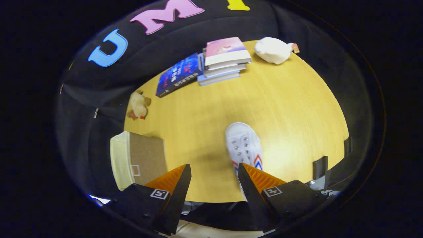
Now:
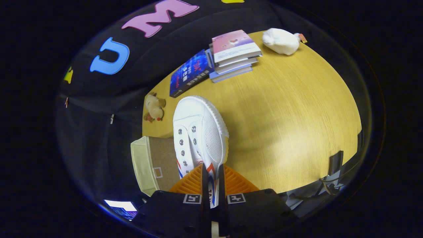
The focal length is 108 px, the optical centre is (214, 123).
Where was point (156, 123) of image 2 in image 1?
[138, 121]
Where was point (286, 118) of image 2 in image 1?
[268, 123]
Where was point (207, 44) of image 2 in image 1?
[201, 48]
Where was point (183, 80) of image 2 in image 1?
[172, 80]
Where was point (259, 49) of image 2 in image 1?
[249, 57]
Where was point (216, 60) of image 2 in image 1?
[206, 63]
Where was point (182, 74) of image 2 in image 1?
[172, 75]
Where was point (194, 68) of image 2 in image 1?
[184, 70]
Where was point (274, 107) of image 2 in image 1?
[257, 113]
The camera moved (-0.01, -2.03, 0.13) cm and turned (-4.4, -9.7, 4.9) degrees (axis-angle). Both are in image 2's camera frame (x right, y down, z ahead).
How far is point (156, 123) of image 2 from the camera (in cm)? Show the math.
In image 1: (138, 121)
Lens distortion: too large to triangulate
Depth ≈ 58.7 cm
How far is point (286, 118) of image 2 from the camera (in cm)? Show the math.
In image 1: (268, 123)
Lens distortion: too large to triangulate
Depth ≈ 25.3 cm
